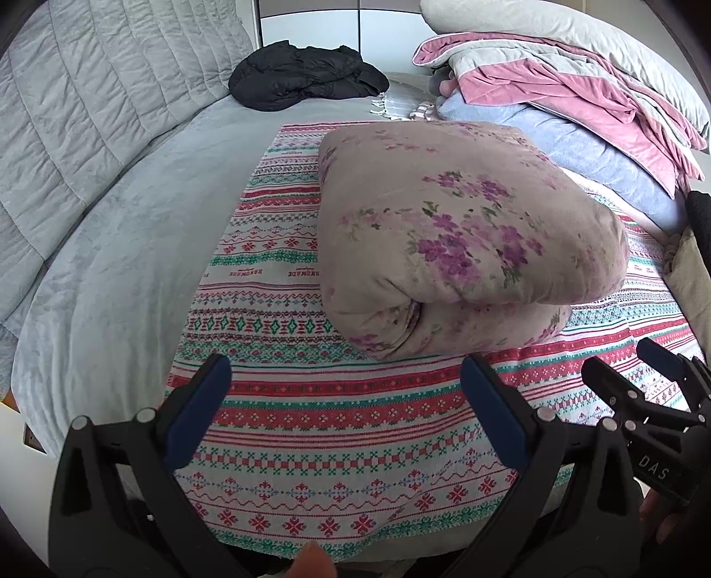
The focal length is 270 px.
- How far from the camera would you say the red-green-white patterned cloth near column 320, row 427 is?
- 0.185 m
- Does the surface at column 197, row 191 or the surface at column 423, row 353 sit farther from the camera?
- the surface at column 197, row 191
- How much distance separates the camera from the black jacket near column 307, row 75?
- 0.620 m
